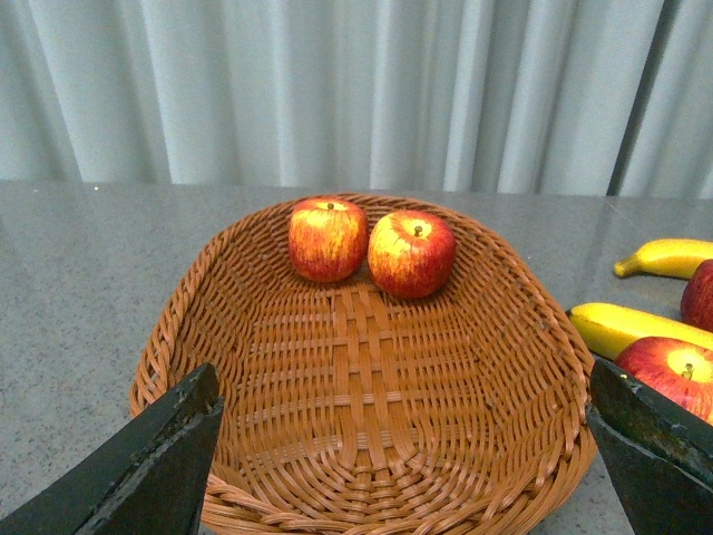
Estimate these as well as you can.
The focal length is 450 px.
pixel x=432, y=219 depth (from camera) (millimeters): 362
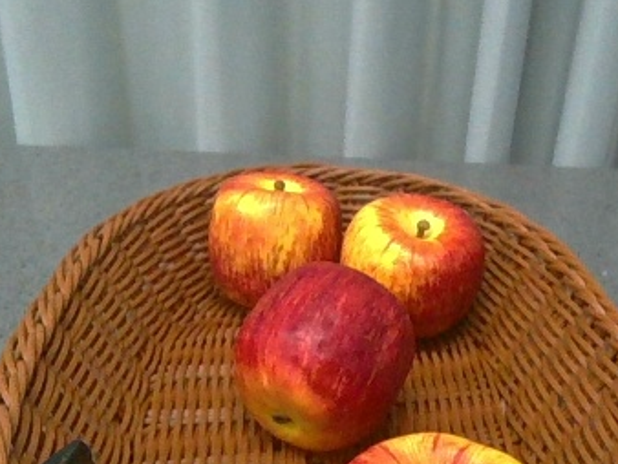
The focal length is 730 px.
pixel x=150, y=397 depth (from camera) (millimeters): 324
